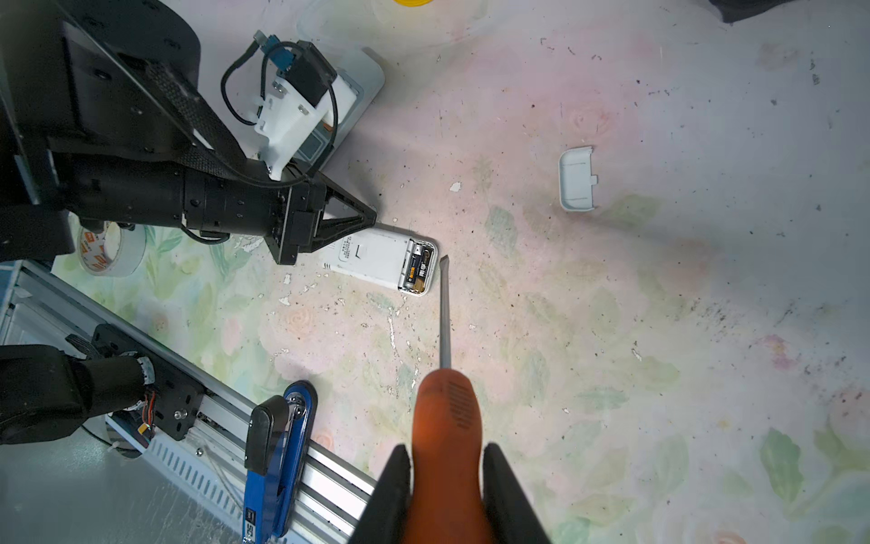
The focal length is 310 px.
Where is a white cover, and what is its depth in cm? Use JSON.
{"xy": [577, 179], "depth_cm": 29.5}
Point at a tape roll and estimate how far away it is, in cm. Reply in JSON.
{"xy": [110, 250], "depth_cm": 41.3}
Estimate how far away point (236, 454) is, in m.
0.373
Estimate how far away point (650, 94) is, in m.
0.286
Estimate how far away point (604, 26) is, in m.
0.298
